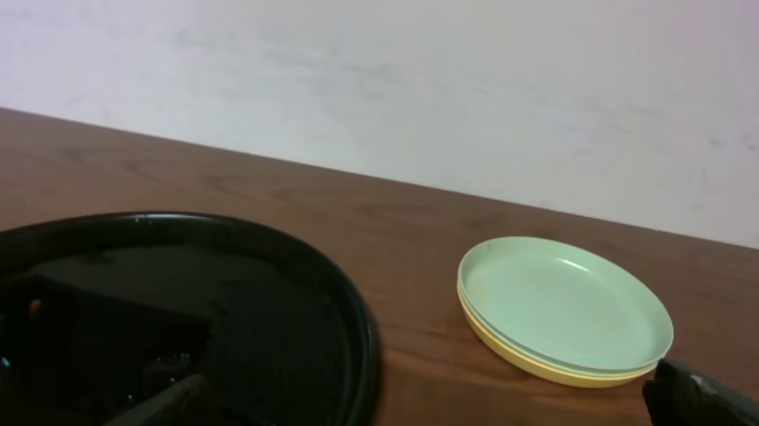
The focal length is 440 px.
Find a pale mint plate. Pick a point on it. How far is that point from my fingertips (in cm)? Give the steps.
Where the fingertips would meet: at (418, 404), depth: about 9.5 cm
Pale mint plate: at (564, 304), depth: about 41.2 cm
Forward = object depth - fingertip depth = 41.2 - 9.5 = 31.7 cm
Right of the fingertips: about 13.5 cm
Down from the fingertips: about 2.3 cm
Distance = sqrt(forward^2 + right^2 + down^2) = sqrt(31.7^2 + 13.5^2 + 2.3^2) = 34.5 cm
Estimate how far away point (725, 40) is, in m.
0.484
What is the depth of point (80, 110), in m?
0.639
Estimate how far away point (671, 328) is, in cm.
36.5
